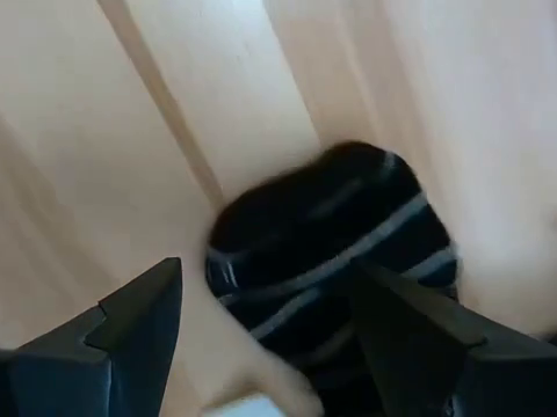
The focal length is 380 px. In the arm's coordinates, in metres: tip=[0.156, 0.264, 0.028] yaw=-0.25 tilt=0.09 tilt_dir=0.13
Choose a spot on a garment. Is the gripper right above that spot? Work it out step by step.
Garment: pixel (342, 210)
Where the gripper would land: (255, 250)
Gap right in the image: about 0.029 m
Gap up in the image: about 0.013 m
Image right, in the arm's axes = (cos(yaw), sin(yaw)) = (cos(-0.25), sin(-0.25)) = (0.969, -0.247)
Image up, in the arm's axes = (-sin(yaw), cos(yaw)) = (0.247, 0.969)
Move = gap right * image right + gap up * image up = 0.029 * (0.969, -0.247) + 0.013 * (0.247, 0.969) = (0.031, 0.005) m
Target = tip + move = (0.156, 0.264) + (0.031, 0.005) = (0.187, 0.269) m
Length of the move = sqrt(0.031^2 + 0.005^2) = 0.031 m
Lined up (within 0.02 m)? 0.031 >= 0.02, so no
